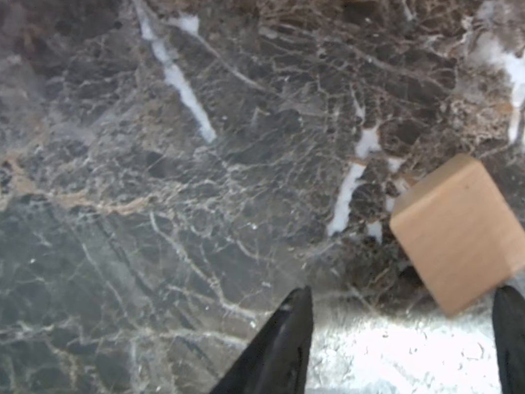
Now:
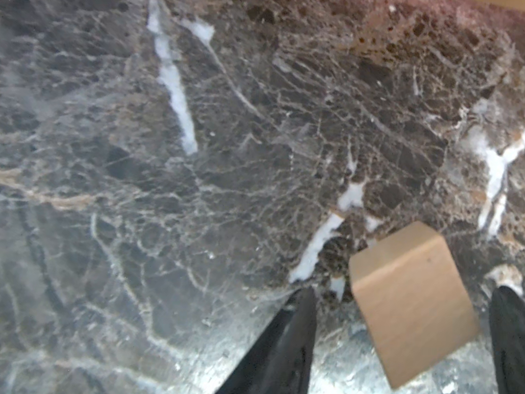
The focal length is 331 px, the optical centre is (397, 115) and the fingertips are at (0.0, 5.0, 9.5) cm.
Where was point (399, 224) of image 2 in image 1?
[422, 158]
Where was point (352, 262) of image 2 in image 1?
[379, 205]
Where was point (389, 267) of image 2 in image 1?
[423, 201]
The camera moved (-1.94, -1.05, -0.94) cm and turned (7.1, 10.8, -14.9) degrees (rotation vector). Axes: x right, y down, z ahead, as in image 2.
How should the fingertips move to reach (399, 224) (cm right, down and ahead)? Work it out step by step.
In image 1: (422, 158)
Lens distortion: small
Without the rotation = (422, 158) rotated by (-7.1, -10.8, 14.9) degrees = (342, 198)
Parallax in x = 342 - 399 = -57 px
Pixels from centre = 342 - 397 = -55 px
Depth = (focal length * move right - pixels from centre * move ahead) / parallax = (331 * (-1.94) - (-55) * (-0.94)) / (-57) = (-642.14 - 51.7) / (-57) = -693.84 / (-57) = 12.2 cm
Right of the camera: about 0.1 cm
Down from the camera: about 3.8 cm
Offset = (right, down, depth) - fingertips = (0.1, 3.8, 12.2) - (0.0, 5.0, 9.5) = (0.1, -1.2, 2.7) cm
Between the fingers? no
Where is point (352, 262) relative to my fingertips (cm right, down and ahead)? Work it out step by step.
In image 1: (379, 205)
Lens distortion: small
Without the rotation = (379, 205) rotated by (-7.1, -10.8, 14.9) degrees = (283, 238)
Parallax in x = 283 - 352 = -69 px
Pixels from centre = 283 - 397 = -114 px
Depth = (focal length * move right - pixels from centre * move ahead) / parallax = (331 * (-1.94) - (-114) * (-0.94)) / (-69) = (-642.14 - 107.16) / (-69) = -749.3 / (-69) = 10.9 cm
Right of the camera: about -1.5 cm
Down from the camera: about 4.6 cm
Offset = (right, down, depth) - fingertips = (-1.5, 4.6, 10.9) - (0.0, 5.0, 9.5) = (-1.5, -0.4, 1.4) cm
Between the fingers? maybe
